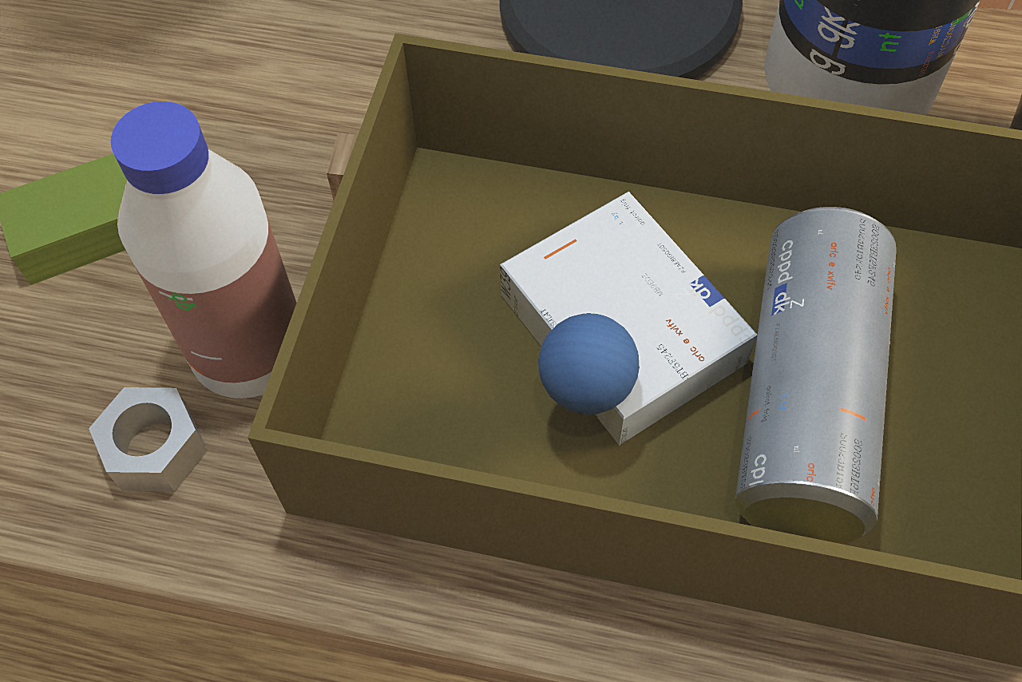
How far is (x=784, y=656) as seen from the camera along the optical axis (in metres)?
0.45

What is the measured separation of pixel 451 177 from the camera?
0.56 m

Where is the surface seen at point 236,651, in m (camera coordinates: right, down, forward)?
(-0.267, 0.302, 1.119)

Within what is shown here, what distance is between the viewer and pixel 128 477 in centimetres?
47.1

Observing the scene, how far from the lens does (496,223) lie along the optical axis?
21.43 inches

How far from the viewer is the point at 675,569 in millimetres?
433

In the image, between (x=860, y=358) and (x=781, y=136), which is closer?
(x=860, y=358)

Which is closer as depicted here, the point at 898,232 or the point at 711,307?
the point at 711,307

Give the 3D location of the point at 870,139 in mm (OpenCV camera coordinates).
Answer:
(154, -86, 493)

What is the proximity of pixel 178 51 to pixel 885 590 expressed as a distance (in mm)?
438

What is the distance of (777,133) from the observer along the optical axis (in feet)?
1.65

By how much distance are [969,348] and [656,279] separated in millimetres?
143

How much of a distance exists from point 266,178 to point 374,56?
0.09 meters

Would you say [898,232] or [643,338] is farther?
[898,232]

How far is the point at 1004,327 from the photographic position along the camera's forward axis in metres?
0.51

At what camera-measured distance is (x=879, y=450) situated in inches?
17.35

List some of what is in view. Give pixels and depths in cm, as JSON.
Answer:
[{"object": "bottle", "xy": [202, 248], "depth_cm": 41.2}, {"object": "can", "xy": [820, 378], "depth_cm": 44.1}]

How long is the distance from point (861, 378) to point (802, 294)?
0.04 metres
